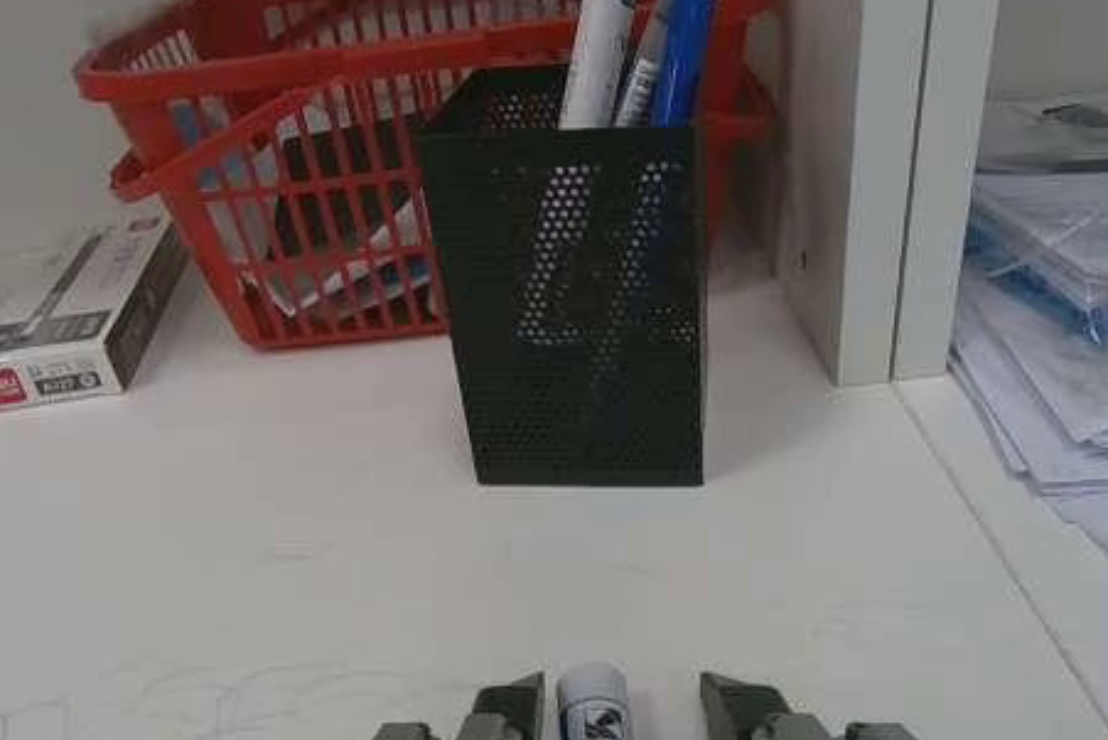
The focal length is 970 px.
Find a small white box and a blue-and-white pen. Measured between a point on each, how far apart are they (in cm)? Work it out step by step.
Small white box: pixel (82, 313), depth ≈ 39.1 cm
Blue-and-white pen: pixel (593, 721), depth ≈ 20.9 cm
Offset across the image ≈ 23.9 cm
Depth offset = 39.1 - 20.9 = 18.2 cm
Straight-line distance = √(offset across the image² + depth offset²) = √(23.9² + 18.2²) = 30.0 cm
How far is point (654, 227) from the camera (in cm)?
24.6
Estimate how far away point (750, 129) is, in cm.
33.4
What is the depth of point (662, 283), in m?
0.256
